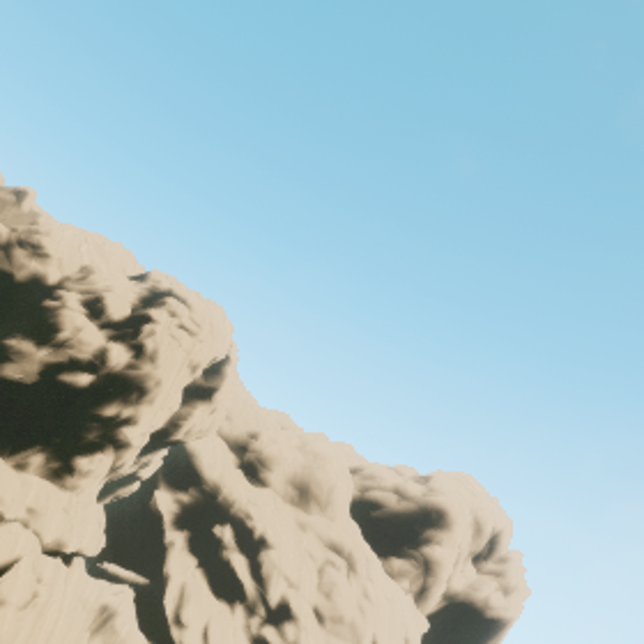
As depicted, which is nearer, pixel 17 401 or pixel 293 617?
pixel 17 401

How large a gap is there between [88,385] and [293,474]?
116 ft

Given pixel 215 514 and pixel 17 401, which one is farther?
pixel 215 514

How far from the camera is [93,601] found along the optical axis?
1888 inches

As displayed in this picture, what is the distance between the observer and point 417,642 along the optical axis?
75.8 meters

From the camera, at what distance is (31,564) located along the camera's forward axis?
44040mm

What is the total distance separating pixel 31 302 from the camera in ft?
182

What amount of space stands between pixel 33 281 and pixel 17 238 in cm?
437

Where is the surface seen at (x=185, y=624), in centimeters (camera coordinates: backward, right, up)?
(-5954, -1033, -2122)

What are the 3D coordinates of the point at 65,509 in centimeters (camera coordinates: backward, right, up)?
(-4868, -1622, -1109)

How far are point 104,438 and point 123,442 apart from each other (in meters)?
1.30

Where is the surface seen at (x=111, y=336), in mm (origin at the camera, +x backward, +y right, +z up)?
(-52729, -15038, -583)

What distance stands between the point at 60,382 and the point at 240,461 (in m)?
34.3

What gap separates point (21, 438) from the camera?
159 feet

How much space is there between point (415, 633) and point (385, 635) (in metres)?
5.76

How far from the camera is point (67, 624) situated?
150 ft

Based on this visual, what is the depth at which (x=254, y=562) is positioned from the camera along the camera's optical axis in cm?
6758

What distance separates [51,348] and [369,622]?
3635 cm

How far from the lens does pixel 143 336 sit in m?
53.5

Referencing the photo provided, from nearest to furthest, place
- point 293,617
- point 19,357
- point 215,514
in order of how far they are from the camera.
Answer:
point 19,357 → point 293,617 → point 215,514

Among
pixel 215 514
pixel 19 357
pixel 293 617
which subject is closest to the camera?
pixel 19 357

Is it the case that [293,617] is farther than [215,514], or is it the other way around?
[215,514]

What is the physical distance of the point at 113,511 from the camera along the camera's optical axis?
242 ft
